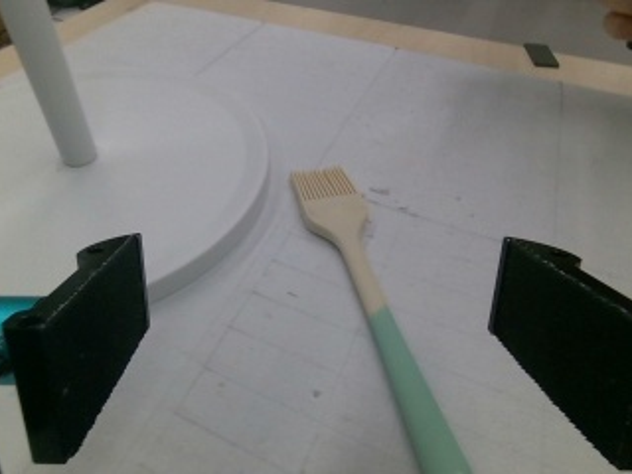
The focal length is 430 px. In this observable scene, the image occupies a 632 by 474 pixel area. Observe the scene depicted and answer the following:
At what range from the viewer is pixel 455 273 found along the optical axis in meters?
0.205

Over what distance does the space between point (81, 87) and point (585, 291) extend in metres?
0.309

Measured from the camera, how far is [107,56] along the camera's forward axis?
335 millimetres

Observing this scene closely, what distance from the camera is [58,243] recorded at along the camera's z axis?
18.4 cm

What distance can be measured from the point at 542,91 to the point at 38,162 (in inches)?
13.50

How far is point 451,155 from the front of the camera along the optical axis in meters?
0.269

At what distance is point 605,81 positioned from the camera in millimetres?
371

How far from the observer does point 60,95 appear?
7.67 inches

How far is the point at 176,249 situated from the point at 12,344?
12.9 cm

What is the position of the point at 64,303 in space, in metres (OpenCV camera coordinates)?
(-0.041, 0.011, 0.066)

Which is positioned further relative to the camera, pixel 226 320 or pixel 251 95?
pixel 251 95

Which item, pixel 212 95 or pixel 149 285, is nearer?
pixel 149 285

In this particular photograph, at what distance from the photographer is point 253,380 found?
0.161 meters

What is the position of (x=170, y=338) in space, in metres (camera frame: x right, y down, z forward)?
(-0.059, 0.041, 0.170)

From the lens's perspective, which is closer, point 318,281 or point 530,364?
point 530,364

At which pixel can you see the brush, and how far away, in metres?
(372, 297), 0.186 metres

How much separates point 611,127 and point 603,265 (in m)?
0.136

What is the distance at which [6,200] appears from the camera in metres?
0.200
